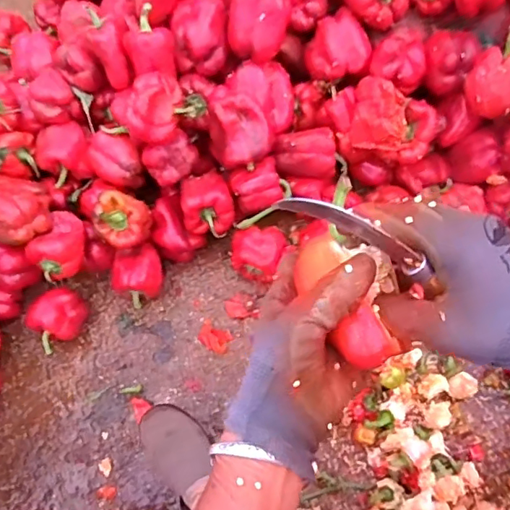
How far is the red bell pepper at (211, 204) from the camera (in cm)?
81.9
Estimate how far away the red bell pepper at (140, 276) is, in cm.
85.1
